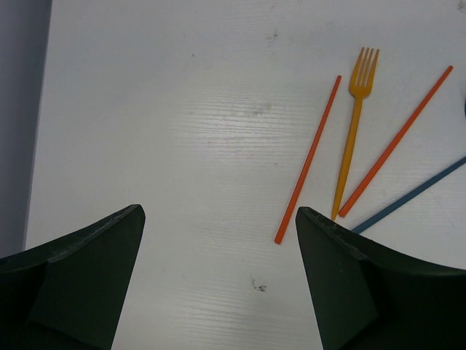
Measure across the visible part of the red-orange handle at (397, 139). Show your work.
Real size ≈ 18.9 cm
Opposite edges: (340, 216), (452, 66)
Size in the image = √((452 − 340)² + (216 − 66)²) = 187 px
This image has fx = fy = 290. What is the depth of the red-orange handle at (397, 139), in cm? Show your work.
Distance from the camera = focal length × real size / size in the image = 290 × 18.9 / 187 = 29.3 cm
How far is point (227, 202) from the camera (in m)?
0.307
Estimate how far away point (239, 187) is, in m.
0.306
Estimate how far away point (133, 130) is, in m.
0.330
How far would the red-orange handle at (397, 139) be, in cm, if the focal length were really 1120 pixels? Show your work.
Distance from the camera = focal length × real size / size in the image = 1120 × 18.9 / 187 = 113.2 cm
